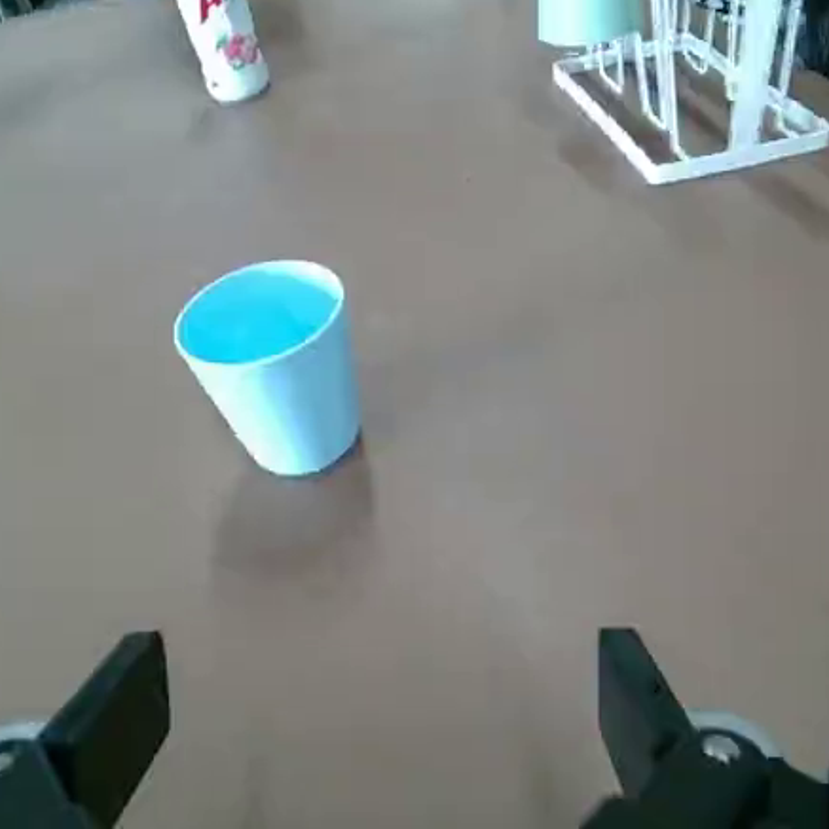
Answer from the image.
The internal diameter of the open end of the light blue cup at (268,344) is 68 mm.
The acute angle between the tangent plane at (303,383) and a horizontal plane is 82°.
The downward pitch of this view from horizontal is 44°.
